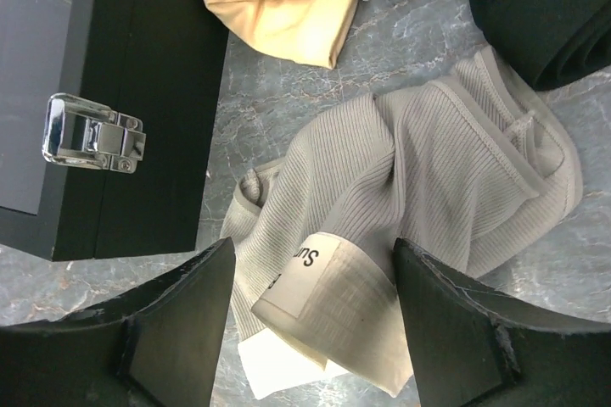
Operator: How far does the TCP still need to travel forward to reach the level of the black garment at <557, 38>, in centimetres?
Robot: 6.5 centimetres
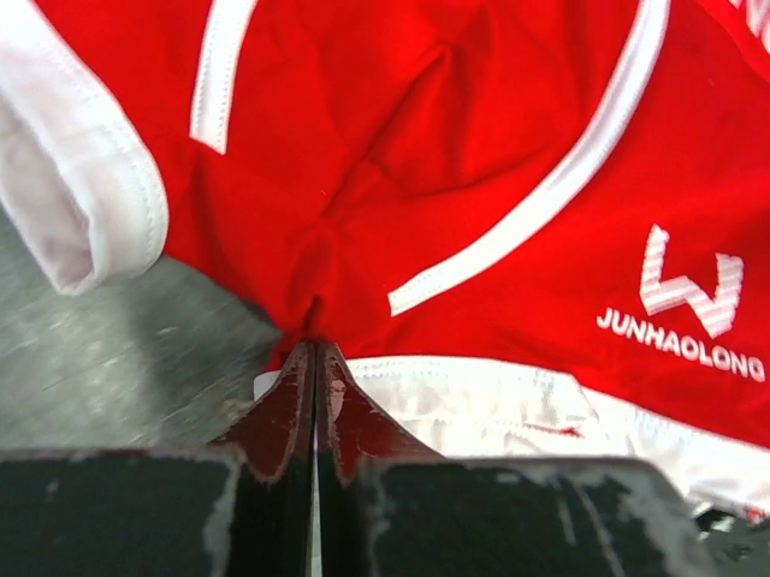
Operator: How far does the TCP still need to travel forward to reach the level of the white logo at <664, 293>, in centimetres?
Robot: 2.9 centimetres
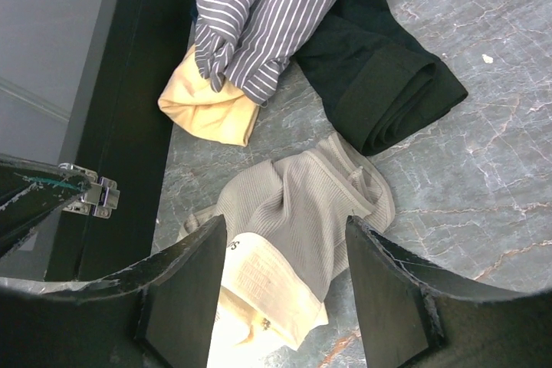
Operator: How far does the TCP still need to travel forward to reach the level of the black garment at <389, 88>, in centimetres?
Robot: 12.9 centimetres
